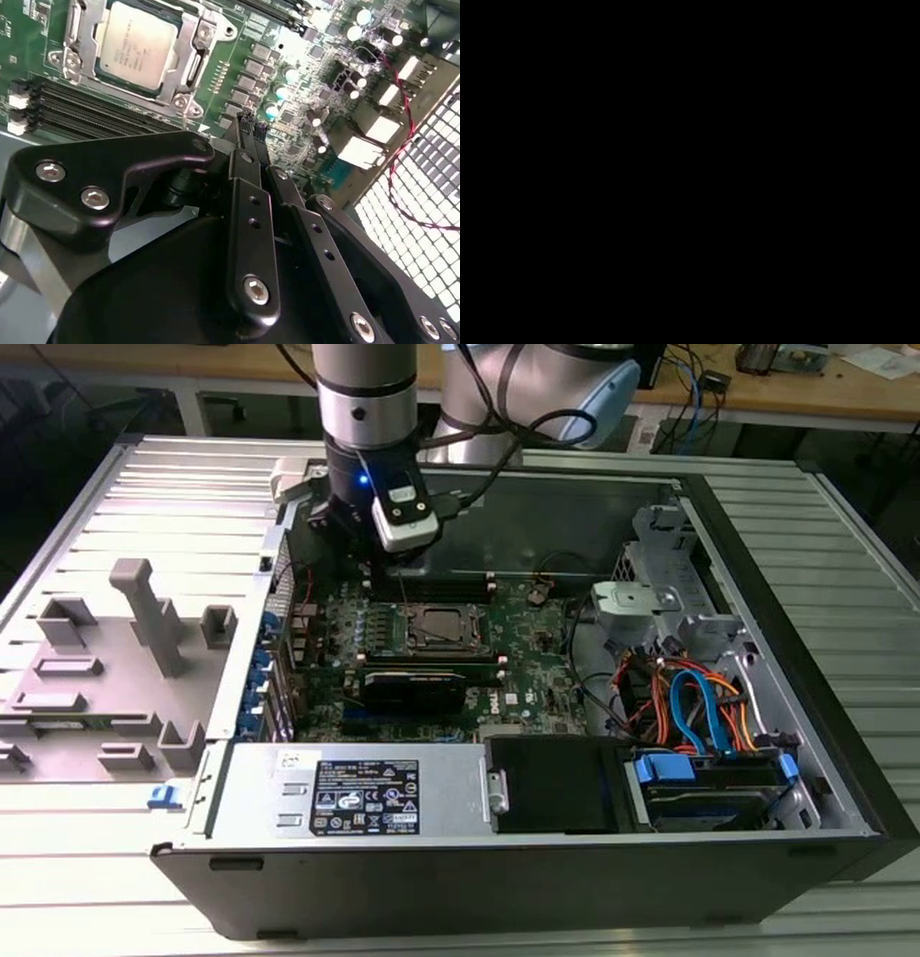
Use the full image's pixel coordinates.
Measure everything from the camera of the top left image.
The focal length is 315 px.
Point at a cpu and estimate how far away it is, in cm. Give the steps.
Position in the image: (137, 43)
Endpoints: (125, 80), (147, 13)
Apparent span = sqrt((147 - 125)^2 + (80 - 13)^2) = 71 px
True span ≈ 4.2 cm
Distance from the camera = focal length * true span / apparent span = 315 * 4.2 / 71 = 18.6 cm
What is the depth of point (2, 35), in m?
0.188
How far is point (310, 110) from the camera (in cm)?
20.8
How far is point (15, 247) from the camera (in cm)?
7.2
